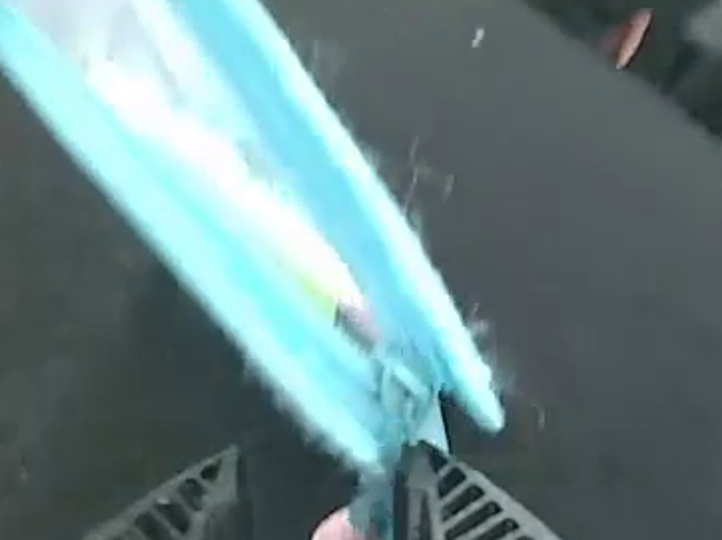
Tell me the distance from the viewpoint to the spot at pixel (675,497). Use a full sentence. From where the picture was taken, the spot at pixel (675,497) is about 31.2 cm away.
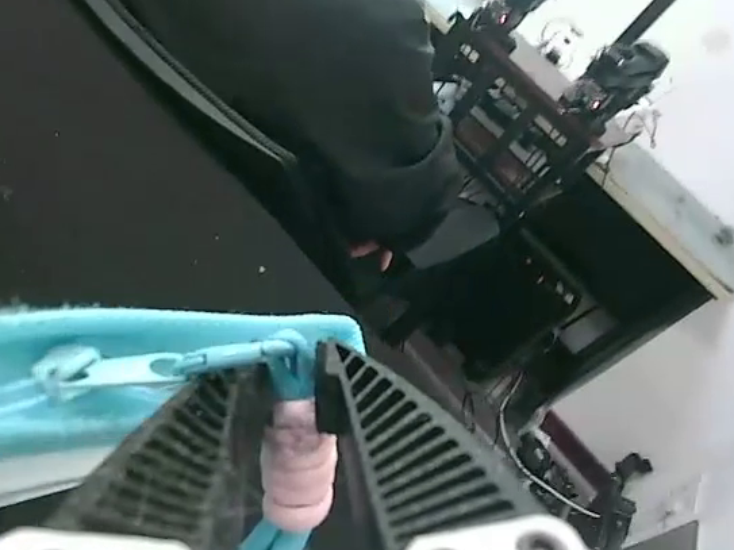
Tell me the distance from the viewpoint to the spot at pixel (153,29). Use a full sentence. From where the picture was taken, the spot at pixel (153,29) is about 55.9 cm away.
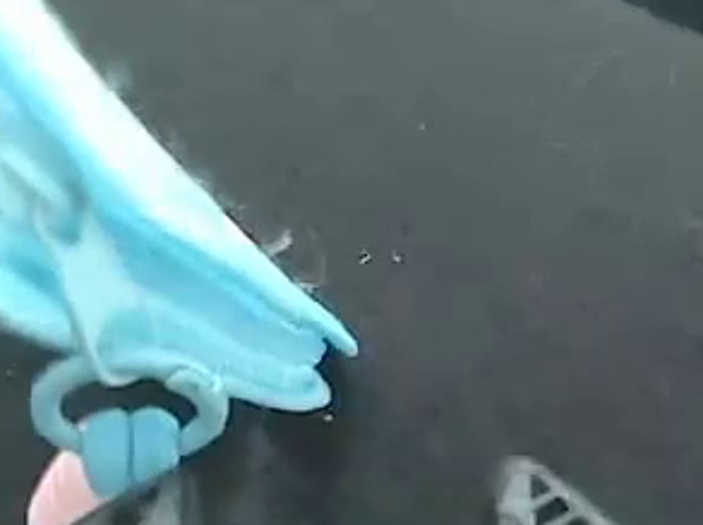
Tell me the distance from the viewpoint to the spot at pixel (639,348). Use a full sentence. From where the picture was taken, the spot at pixel (639,348) is about 30.6 cm away.
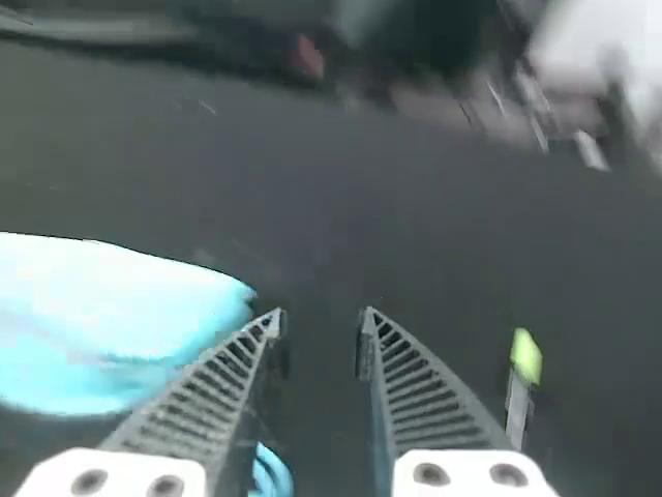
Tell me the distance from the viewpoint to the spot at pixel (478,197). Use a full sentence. From where the picture was taken, the spot at pixel (478,197) is about 39.5 cm away.
